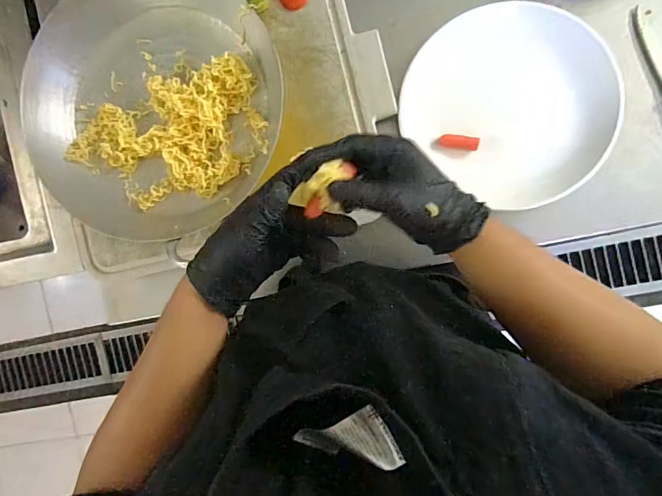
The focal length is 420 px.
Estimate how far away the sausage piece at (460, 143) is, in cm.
50.1
